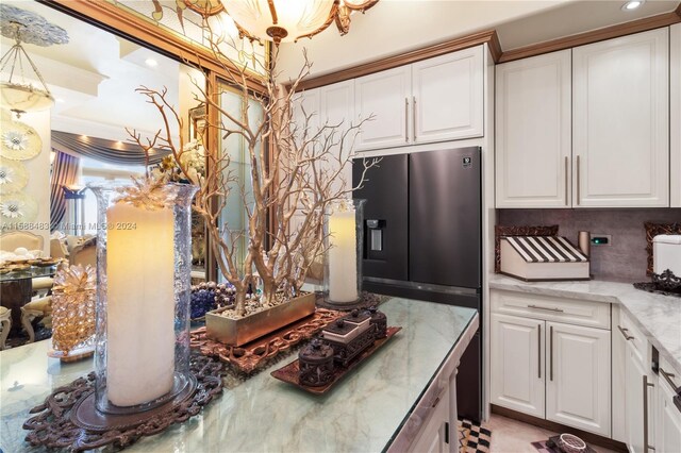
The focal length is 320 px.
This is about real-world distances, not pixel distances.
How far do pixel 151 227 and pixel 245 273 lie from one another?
355 mm

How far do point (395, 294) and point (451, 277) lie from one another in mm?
412

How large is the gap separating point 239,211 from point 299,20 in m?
1.71

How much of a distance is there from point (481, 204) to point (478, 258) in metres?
0.34

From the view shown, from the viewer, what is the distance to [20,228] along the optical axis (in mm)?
1406

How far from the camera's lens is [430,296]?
82.6 inches

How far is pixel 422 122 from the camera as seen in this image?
2221mm

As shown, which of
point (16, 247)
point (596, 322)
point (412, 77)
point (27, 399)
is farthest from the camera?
point (412, 77)

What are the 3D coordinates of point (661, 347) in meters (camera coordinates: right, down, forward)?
(1.12, 0.42, 1.11)

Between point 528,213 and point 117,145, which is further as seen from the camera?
point 528,213

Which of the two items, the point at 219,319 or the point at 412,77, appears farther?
the point at 412,77

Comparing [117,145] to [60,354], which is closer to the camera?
[60,354]

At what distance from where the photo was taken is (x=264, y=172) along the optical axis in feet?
3.05

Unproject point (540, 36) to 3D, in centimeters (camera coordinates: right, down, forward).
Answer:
(130, -124, 206)

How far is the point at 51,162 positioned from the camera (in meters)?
1.45

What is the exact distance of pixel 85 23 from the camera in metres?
1.65

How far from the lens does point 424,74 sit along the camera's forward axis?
2221mm

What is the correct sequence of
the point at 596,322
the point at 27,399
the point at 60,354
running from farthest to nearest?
the point at 596,322 > the point at 60,354 > the point at 27,399

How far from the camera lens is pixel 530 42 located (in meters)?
2.12

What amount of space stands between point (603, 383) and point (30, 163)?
3.12 metres

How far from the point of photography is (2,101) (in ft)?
4.53

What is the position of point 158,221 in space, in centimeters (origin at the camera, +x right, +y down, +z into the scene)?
(-34, -1, 59)

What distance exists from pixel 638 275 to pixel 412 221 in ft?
5.03
